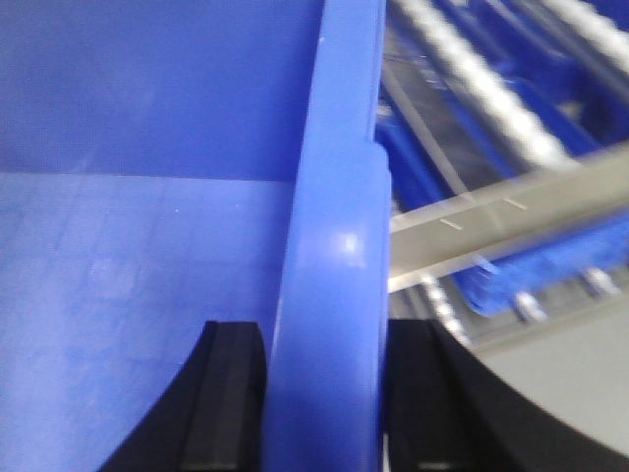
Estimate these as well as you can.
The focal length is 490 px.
The estimated depth of pixel x=104, y=150 from the camera is 12.2 inches.
The depth of pixel x=59, y=163 exceeds that of pixel x=309, y=285 by 8.4 inches.
The distance from the camera to pixel x=181, y=307 is 11.1 inches.
The estimated depth of pixel x=141, y=444 from the camera is 2.9 inches.
